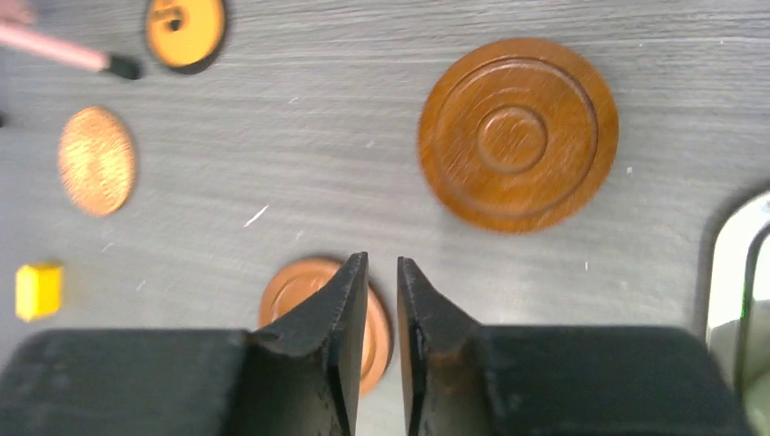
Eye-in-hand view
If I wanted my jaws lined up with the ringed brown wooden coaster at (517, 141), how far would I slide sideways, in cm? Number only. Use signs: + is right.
7.8
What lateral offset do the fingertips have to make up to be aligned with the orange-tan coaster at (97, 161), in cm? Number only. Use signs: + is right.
-27.2
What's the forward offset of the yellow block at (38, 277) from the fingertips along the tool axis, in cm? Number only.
12.6
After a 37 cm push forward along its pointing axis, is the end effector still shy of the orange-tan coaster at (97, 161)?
no
